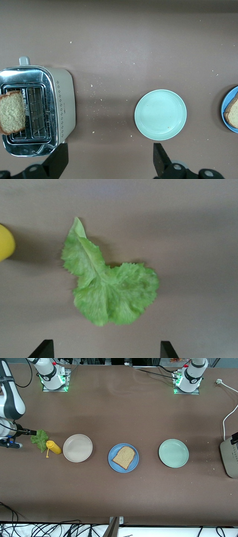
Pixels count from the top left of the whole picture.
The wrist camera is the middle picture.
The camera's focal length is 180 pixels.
In the pointing direction, the distance still to close between the jaws and the lettuce seen at (110, 292) is 10 centimeters.
Viewed through the wrist-mounted camera, the lettuce seen at (110, 292) is displaced vertically from the gripper's boresight by 3 centimeters up.
